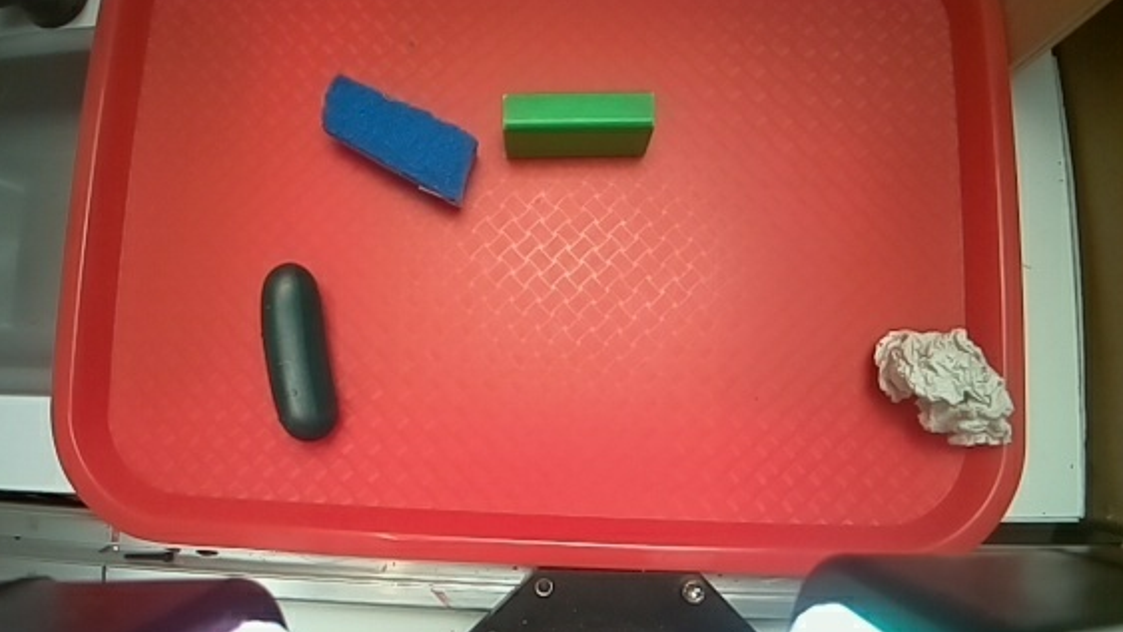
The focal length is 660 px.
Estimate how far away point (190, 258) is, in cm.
29.6
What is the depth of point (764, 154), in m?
0.292
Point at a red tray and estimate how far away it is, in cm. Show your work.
Position in the image: (551, 529)
Edges: (68, 235), (1018, 235)
Size in the image = 1018 - 68 = 950 px
Physical size: about 42.2 cm
Depth = focal length * physical size / size in the image = 660 * 42.2 / 950 = 29.3 cm
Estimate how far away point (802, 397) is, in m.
0.284
